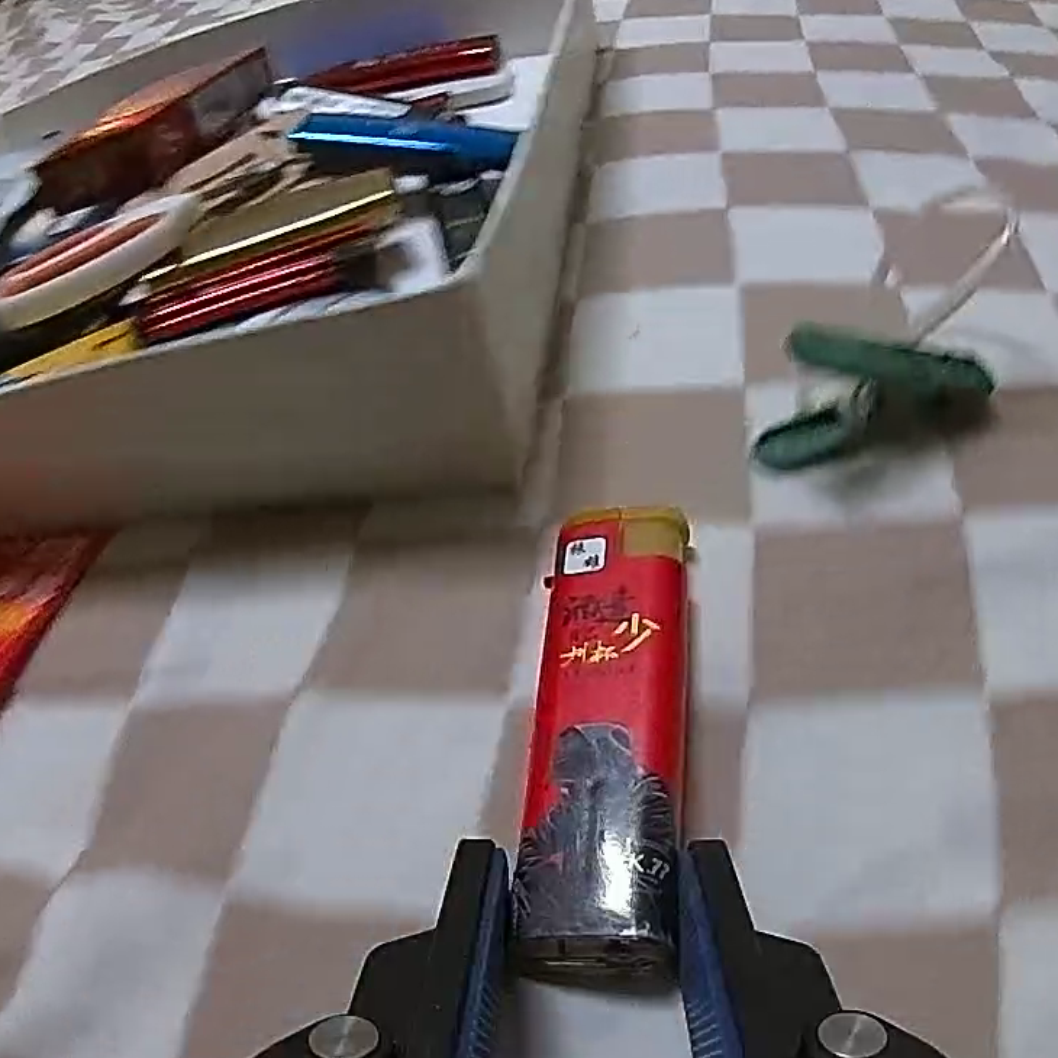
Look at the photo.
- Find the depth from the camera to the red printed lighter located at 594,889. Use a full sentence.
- The distance between the lens and the red printed lighter located at 594,889 is 11.0 cm.
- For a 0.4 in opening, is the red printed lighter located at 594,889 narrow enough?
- no
